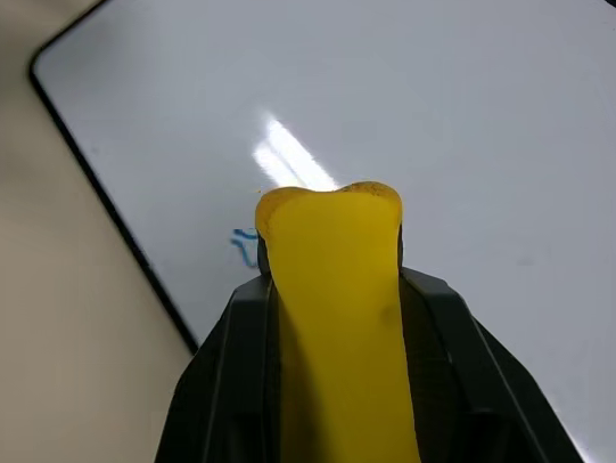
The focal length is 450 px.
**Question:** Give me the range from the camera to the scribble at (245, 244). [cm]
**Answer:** 17.0 cm.

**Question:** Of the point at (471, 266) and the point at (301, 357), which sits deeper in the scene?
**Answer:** The point at (471, 266).

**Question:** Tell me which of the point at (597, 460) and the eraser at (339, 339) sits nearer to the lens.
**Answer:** The eraser at (339, 339).

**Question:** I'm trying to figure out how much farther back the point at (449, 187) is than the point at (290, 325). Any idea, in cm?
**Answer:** 7.7 cm.

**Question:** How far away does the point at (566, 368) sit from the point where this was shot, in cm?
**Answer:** 14.5 cm.

